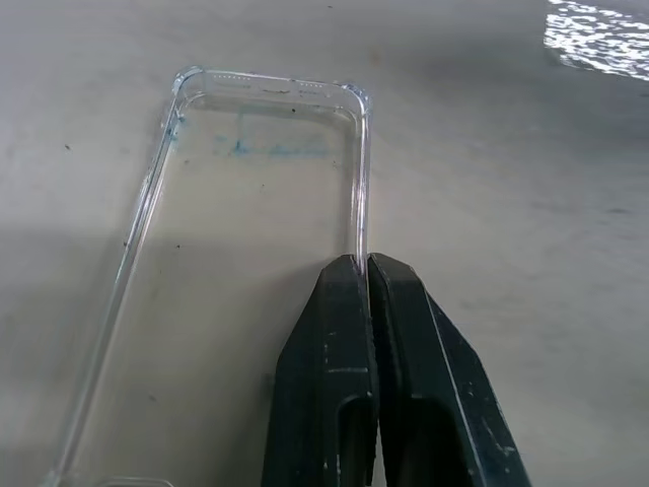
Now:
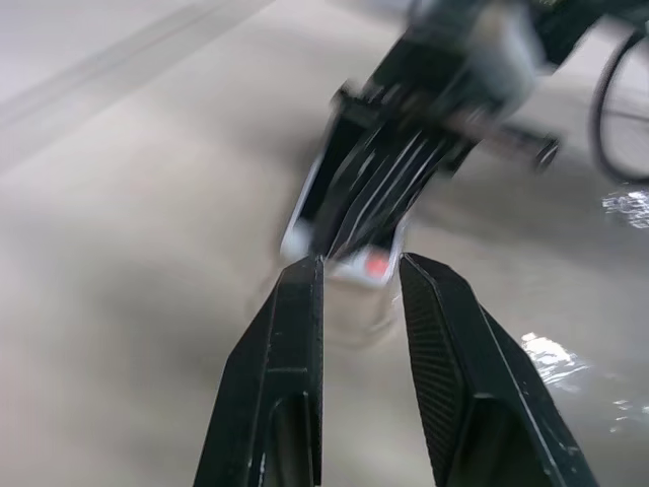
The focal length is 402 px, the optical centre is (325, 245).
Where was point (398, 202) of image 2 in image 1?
moved
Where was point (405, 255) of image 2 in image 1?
on the gripper
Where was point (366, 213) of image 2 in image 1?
moved
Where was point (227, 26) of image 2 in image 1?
out of view
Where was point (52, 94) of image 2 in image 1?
out of view
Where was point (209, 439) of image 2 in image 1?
on the gripper
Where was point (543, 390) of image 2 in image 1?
on the gripper
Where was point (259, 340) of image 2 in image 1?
on the gripper
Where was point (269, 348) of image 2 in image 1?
on the gripper
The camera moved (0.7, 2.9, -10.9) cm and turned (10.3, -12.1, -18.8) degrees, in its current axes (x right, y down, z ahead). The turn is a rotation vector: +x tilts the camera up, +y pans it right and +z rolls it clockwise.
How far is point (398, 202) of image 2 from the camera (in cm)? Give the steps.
Match in image 1: it moved, so can't triangulate
Estimated depth ≈ 16.7 cm
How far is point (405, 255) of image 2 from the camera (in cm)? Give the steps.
Match in image 1: it moves with the camera, so can't triangulate
Estimated depth ≈ 9.8 cm
